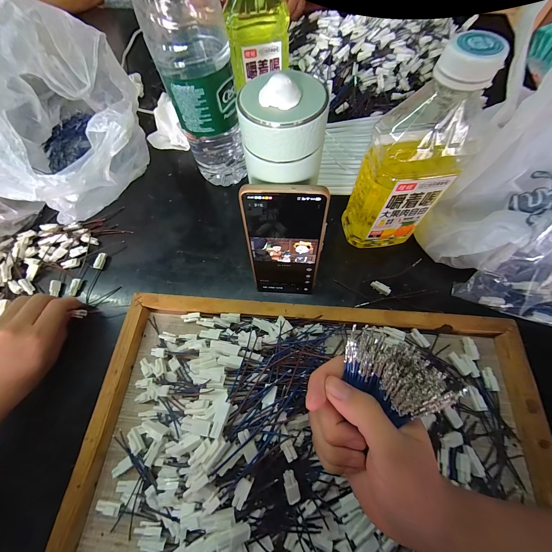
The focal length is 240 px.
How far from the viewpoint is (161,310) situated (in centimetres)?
33.9

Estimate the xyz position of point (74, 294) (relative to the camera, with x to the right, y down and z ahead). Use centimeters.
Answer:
(-30.1, 2.8, 35.9)

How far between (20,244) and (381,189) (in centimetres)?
54.4

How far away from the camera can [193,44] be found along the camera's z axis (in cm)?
26.1

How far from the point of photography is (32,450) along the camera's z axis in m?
0.294

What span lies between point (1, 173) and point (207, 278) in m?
0.292

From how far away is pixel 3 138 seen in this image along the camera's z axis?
31.0 cm

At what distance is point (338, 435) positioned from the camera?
16.6 centimetres

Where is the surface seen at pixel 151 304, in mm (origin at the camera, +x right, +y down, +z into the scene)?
(-167, 38, 322)

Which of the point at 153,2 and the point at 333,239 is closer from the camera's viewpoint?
the point at 153,2

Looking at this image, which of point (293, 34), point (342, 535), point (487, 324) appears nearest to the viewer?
point (342, 535)

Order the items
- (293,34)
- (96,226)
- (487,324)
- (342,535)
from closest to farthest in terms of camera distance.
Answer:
(342,535) < (487,324) < (96,226) < (293,34)

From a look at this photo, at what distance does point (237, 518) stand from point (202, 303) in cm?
21.3

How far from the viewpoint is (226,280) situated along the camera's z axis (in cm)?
35.2

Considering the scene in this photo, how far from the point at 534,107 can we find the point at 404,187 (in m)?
0.117

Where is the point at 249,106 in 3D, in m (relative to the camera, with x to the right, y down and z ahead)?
(-0.019, -0.125, 0.177)

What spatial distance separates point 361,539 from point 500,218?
374mm

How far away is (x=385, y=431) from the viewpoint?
0.470 ft

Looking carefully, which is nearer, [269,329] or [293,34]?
[269,329]

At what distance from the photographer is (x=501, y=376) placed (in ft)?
0.949

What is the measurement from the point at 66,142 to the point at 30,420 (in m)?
0.517

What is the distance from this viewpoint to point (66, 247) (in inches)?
15.34

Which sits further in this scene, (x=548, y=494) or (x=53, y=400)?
(x=53, y=400)
